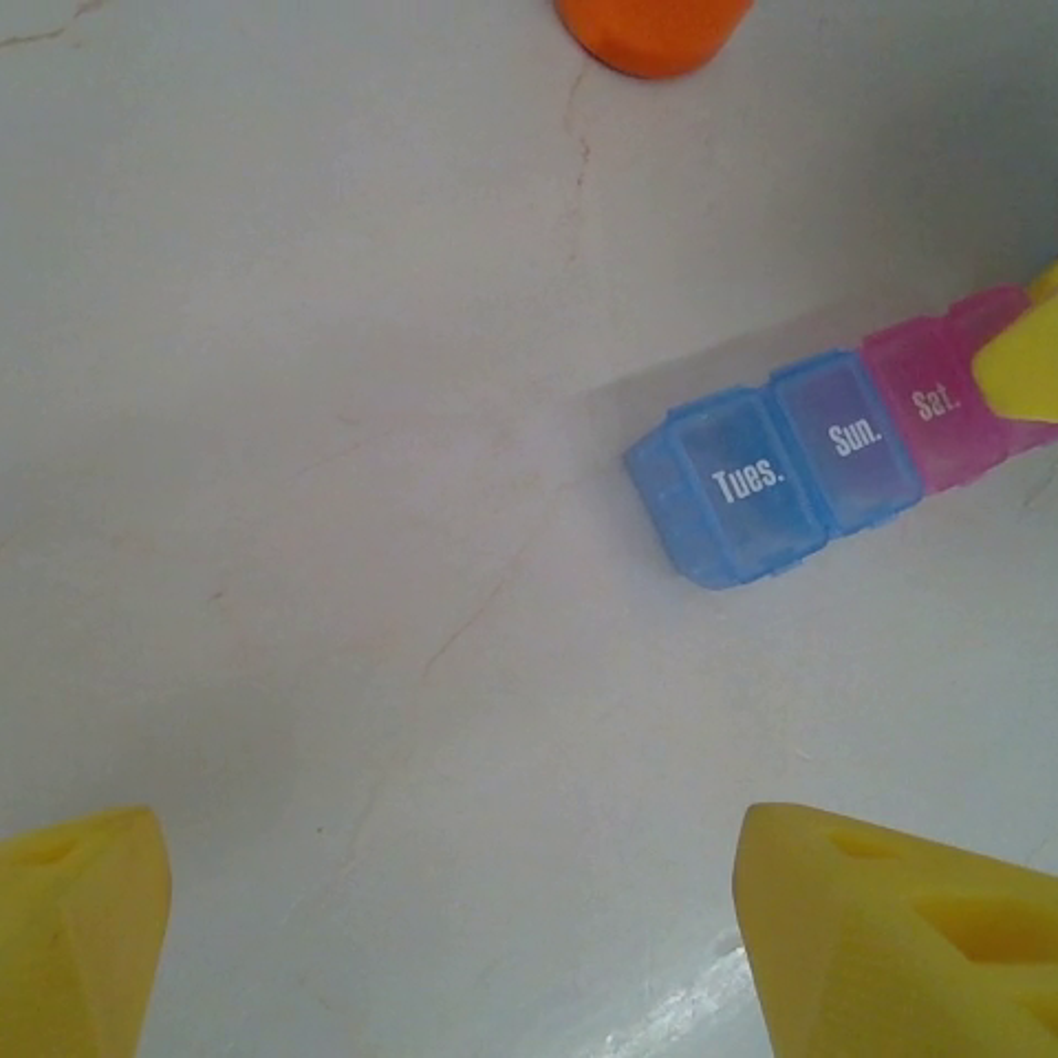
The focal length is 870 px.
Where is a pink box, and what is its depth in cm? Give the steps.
Position in the image: (918, 358)
Edge pixels: (902, 324), (974, 477)
Size in the image = sqrt((974 - 902)^2 + (477 - 324)^2) = 169 px
True size ≈ 3.9 cm
Distance = focal length * true size / size in the image = 870 * 3.9 / 169 = 20.1 cm
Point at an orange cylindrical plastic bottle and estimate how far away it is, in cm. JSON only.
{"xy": [644, 38], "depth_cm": 21.4}
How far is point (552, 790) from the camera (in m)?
0.180
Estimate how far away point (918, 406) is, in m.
0.196
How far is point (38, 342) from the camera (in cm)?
17.5
